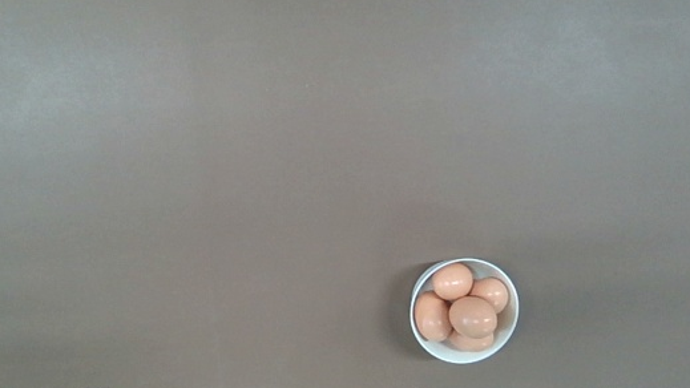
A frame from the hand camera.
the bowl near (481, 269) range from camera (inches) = 22.6
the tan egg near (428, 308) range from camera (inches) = 22.1
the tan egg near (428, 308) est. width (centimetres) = 3.4
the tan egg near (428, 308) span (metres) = 0.054
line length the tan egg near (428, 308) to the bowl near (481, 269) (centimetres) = 7.7
